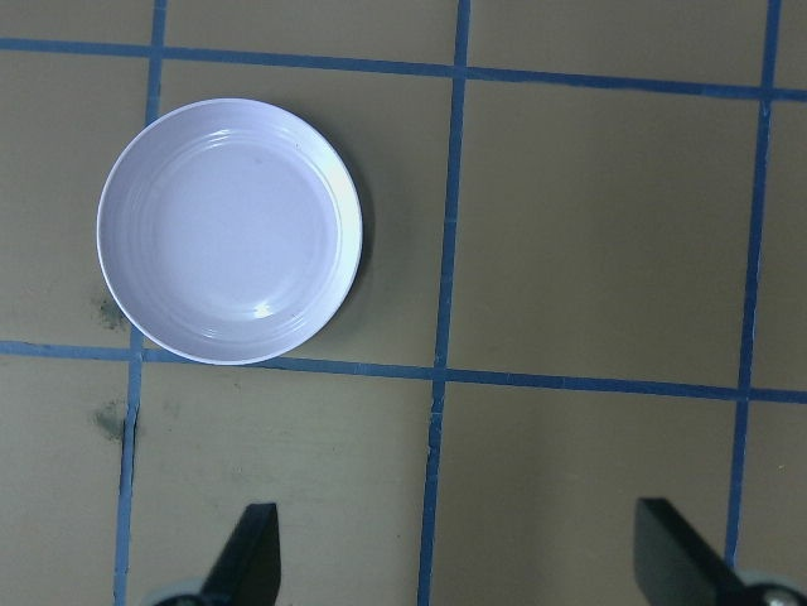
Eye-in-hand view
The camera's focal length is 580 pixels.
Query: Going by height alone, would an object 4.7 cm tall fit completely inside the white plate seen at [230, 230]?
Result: no
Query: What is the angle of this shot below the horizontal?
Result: 89°
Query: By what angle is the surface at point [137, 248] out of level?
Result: 27°
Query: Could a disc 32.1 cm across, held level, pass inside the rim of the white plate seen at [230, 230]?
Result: no
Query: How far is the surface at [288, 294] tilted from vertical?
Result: 85°
